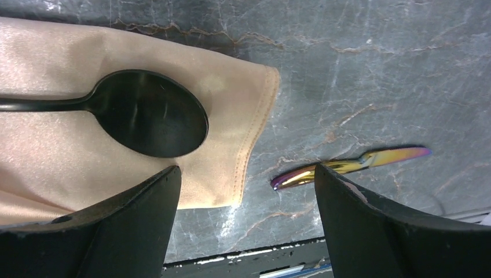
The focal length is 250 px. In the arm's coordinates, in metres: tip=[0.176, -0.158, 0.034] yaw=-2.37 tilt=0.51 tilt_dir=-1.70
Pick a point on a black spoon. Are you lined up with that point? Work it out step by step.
Black spoon: pixel (147, 111)
Spot straight below the gripper: (239, 161)
Offset right in the image: about -0.046 m
Offset up in the image: about 0.047 m
Image right, in the arm's axes = (cos(yaw), sin(yaw)) = (cos(-2.37), sin(-2.37)) = (-0.717, -0.697)
Image up, in the arm's axes = (-sin(yaw), cos(yaw)) = (0.697, -0.717)
Move = offset right * image right + offset up * image up = -0.046 * (-0.717, -0.697) + 0.047 * (0.697, -0.717) = (0.066, -0.002) m
Goal = tip + move = (0.176, -0.158) + (0.066, -0.002) = (0.242, -0.160) m
Length of the move = sqrt(0.066^2 + (-0.002)^2) = 0.066 m
Lined up (within 0.02 m)? 0.066 >= 0.02, so no
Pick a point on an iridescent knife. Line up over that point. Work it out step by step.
Iridescent knife: pixel (299, 176)
Spot straight below the gripper: (239, 161)
Offset right in the image: about 0.059 m
Offset up in the image: about -0.044 m
Image right, in the arm's axes = (cos(yaw), sin(yaw)) = (cos(-2.37), sin(-2.37)) = (-0.717, -0.697)
Image up, in the arm's axes = (-sin(yaw), cos(yaw)) = (0.697, -0.717)
Move = offset right * image right + offset up * image up = 0.059 * (-0.717, -0.697) + (-0.044) * (0.697, -0.717) = (-0.073, -0.010) m
Goal = tip + move = (0.176, -0.158) + (-0.073, -0.010) = (0.103, -0.168) m
Length of the move = sqrt((-0.073)^2 + (-0.010)^2) = 0.074 m
Lined up before moving (within 0.02 m)? 0.074 >= 0.02, so no
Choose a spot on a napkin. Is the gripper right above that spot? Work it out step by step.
Napkin: pixel (67, 166)
Spot straight below the gripper: (239, 161)
Offset right in the image: about -0.087 m
Offset up in the image: about 0.022 m
Image right, in the arm's axes = (cos(yaw), sin(yaw)) = (cos(-2.37), sin(-2.37)) = (-0.717, -0.697)
Image up, in the arm's axes = (-sin(yaw), cos(yaw)) = (0.697, -0.717)
Move = offset right * image right + offset up * image up = -0.087 * (-0.717, -0.697) + 0.022 * (0.697, -0.717) = (0.078, 0.045) m
Goal = tip + move = (0.176, -0.158) + (0.078, 0.045) = (0.254, -0.113) m
Length of the move = sqrt(0.078^2 + 0.045^2) = 0.090 m
Lined up (within 0.02 m)? 0.090 >= 0.02, so no
